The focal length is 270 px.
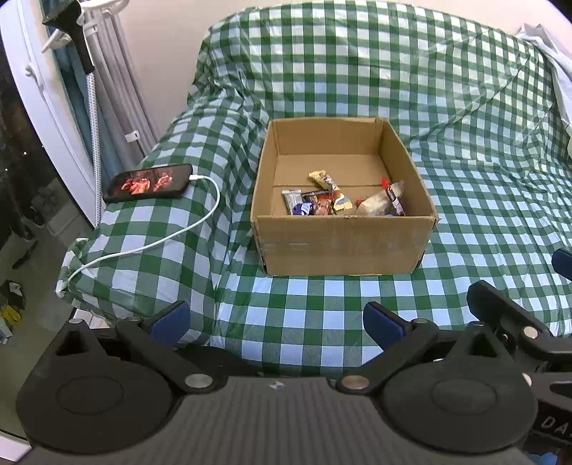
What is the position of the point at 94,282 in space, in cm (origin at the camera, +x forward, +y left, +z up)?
(27.4, 23.2, -5.4)

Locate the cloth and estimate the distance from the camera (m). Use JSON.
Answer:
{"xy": [483, 179], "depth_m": 0.557}

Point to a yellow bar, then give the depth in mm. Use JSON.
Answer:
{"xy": [324, 181], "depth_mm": 533}

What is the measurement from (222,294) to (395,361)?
1.289 ft

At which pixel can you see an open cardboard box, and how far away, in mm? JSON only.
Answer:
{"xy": [343, 243], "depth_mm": 386}

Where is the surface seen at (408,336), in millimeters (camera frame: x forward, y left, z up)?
(81, -45, -34)

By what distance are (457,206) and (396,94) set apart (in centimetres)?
35.6

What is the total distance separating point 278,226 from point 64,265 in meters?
0.330

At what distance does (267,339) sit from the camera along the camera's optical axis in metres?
0.383

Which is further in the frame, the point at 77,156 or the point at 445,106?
the point at 77,156

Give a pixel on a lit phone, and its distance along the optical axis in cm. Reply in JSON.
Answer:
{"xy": [148, 182], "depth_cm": 39.5}

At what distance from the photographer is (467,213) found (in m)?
0.495

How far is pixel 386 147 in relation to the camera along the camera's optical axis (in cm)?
55.8

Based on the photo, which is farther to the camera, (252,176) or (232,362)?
(252,176)

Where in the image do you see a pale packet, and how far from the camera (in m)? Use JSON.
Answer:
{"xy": [379, 202], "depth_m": 0.439}

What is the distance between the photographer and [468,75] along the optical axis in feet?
1.727

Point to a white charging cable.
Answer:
(161,240)

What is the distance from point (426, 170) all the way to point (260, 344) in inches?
22.92

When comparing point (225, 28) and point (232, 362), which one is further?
point (225, 28)

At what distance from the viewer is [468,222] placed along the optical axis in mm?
478

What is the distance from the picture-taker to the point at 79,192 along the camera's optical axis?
0.867 meters

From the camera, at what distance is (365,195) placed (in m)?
0.527

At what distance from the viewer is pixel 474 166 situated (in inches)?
23.25
